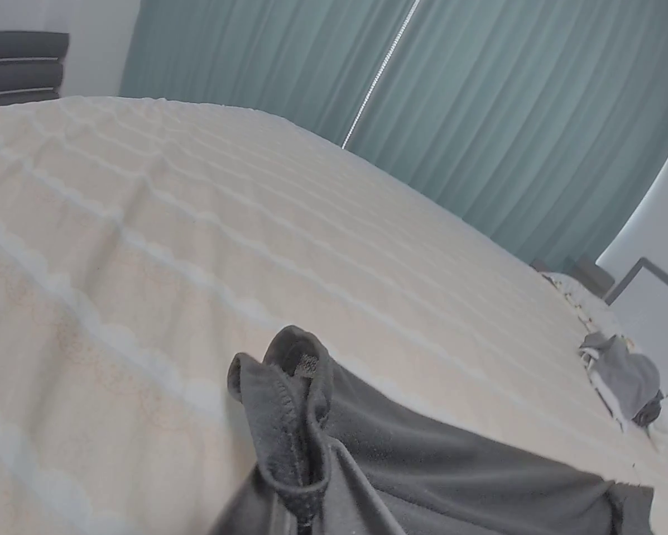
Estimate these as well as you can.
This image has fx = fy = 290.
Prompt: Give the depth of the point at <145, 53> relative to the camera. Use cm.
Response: 142.2 centimeters, roughly.

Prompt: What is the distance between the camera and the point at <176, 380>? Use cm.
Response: The depth is 12.8 centimeters.

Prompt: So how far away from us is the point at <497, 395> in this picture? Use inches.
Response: That's 10.3 inches.

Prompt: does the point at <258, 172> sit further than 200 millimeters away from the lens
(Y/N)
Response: Y

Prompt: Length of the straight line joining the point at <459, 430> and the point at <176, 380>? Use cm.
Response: That's roughly 19.0 centimeters.

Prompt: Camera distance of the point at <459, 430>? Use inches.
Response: I'd say 7.2 inches.

